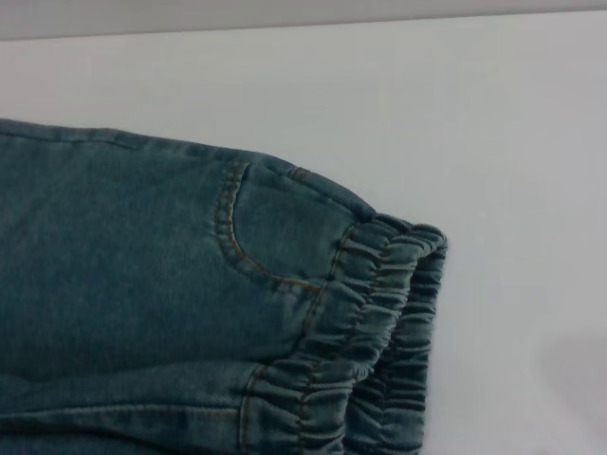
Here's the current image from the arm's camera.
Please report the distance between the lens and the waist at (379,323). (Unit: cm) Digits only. 27.3
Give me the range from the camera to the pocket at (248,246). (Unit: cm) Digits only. 32.3
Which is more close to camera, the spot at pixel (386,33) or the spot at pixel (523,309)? spot at pixel (523,309)
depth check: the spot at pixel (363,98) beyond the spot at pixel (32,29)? nope
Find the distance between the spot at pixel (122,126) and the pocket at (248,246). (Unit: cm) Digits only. 15.0
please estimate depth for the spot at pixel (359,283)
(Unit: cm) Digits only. 29.0
